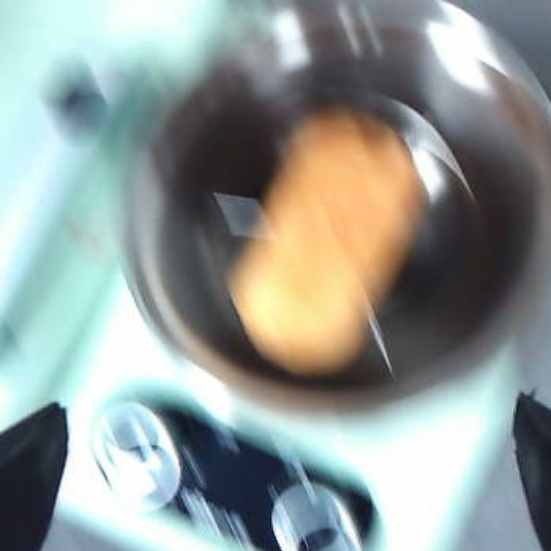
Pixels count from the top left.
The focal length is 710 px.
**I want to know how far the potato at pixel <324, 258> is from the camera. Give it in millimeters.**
around 244 mm

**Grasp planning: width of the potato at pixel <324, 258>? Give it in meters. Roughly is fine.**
around 0.05 m

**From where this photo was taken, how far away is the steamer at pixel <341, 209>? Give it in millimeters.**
around 245 mm

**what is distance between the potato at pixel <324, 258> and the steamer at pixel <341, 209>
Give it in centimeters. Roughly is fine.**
around 2 cm

